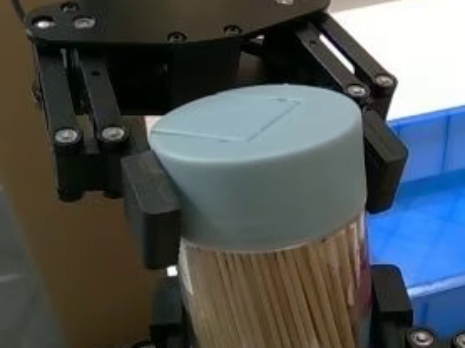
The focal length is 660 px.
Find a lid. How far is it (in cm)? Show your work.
Pixel: (261, 163)
Endpoints: (172, 182), (362, 152)
Size in the image = √((362 - 172)² + (182 - 152)²) = 192 px
Real size ≈ 4.0 cm
Depth = focal length × real size / size in the image = 660 × 4.0 / 192 = 13.8 cm
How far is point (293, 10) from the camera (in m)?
0.198
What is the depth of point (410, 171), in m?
0.598
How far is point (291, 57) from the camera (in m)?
0.200
